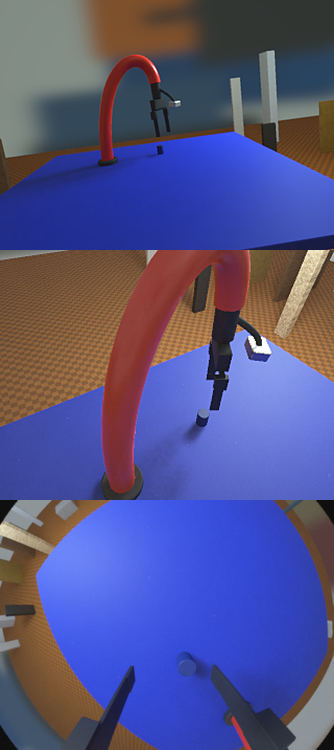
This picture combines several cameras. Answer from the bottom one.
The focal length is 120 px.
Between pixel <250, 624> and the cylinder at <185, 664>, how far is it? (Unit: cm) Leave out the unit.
16.8
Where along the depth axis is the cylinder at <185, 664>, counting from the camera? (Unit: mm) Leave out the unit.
184
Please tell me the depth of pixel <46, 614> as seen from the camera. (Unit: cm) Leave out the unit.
22.2
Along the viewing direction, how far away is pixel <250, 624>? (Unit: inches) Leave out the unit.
8.6
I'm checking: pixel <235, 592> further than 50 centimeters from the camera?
no
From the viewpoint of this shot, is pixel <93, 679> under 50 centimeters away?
yes
